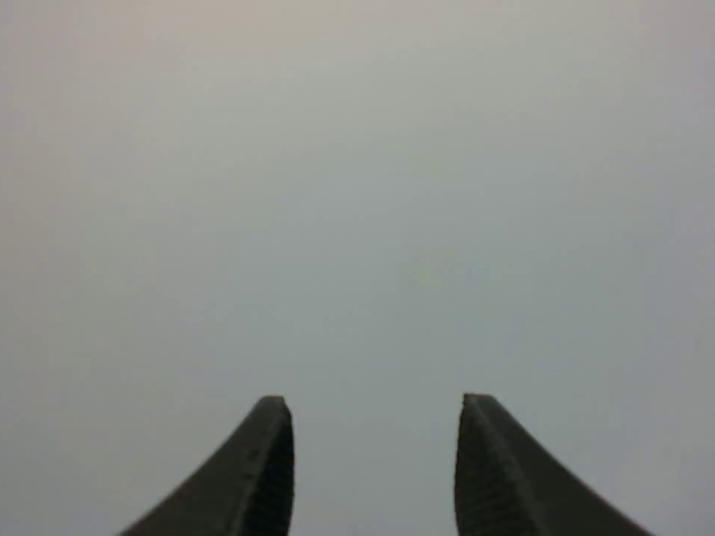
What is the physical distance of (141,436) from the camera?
1.531 ft

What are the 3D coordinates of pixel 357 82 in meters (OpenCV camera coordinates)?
(0.000, -0.113, 0.409)

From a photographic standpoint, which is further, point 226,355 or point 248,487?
point 226,355

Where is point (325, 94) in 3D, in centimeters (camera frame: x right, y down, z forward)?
(-2.0, -10.5, 41.1)

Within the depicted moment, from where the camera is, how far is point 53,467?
47.4 centimetres

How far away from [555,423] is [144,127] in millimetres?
329

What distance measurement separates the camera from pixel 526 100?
0.410m

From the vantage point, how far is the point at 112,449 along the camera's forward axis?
0.470 meters

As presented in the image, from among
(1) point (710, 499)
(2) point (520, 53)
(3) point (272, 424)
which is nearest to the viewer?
(3) point (272, 424)

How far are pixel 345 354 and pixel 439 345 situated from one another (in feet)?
0.207

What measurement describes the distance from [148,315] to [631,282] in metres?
0.316

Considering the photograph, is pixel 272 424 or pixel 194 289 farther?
pixel 194 289

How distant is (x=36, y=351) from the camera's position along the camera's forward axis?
45.7 cm

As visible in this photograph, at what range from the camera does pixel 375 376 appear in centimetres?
45.0

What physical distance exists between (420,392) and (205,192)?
19.3cm

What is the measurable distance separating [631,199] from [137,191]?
31.1 centimetres

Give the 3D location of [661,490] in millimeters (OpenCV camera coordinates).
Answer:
(208, 153, 461)

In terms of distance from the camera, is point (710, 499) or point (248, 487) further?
point (710, 499)

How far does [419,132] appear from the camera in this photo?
415 millimetres

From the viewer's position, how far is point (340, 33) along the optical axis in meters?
0.402

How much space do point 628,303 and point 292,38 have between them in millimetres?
269

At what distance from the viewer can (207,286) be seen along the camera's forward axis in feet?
1.449

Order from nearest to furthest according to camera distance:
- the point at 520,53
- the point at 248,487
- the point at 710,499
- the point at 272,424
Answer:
the point at 248,487, the point at 272,424, the point at 520,53, the point at 710,499
